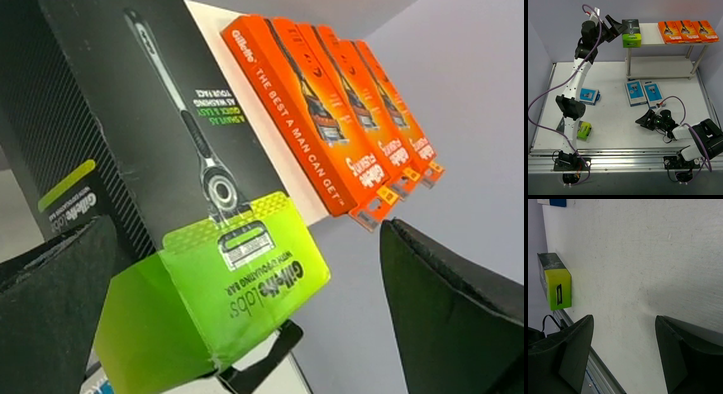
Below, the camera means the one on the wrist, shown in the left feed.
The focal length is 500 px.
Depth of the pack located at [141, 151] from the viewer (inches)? 7.2 in
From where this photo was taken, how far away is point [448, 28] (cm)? 68.0 cm
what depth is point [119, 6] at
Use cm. 21.1 cm
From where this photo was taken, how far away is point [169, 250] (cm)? 17.4 cm
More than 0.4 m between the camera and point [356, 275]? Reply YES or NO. YES
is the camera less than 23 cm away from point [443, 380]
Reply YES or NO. YES
